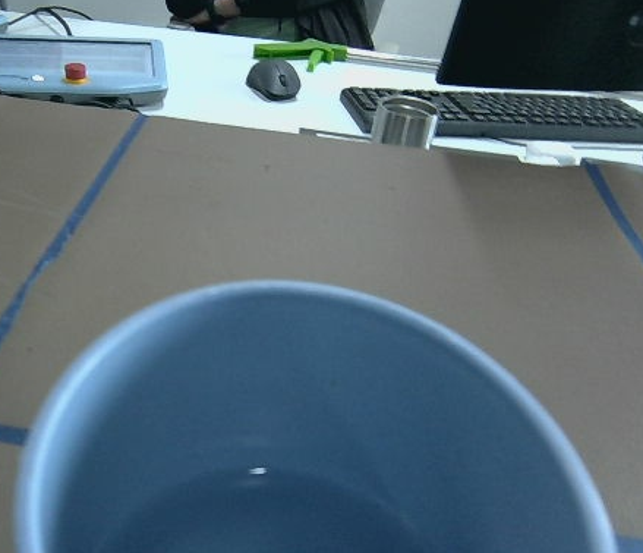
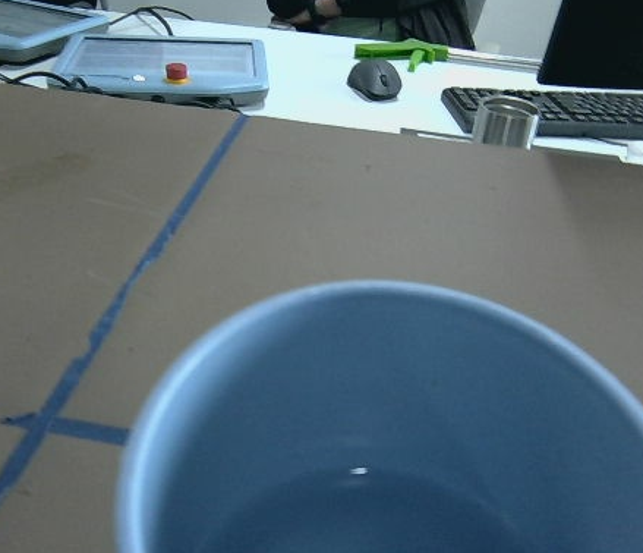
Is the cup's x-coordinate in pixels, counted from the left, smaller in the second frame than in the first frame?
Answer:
No.
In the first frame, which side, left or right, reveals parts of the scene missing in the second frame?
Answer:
Right.
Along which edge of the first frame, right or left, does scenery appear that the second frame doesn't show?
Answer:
Right.
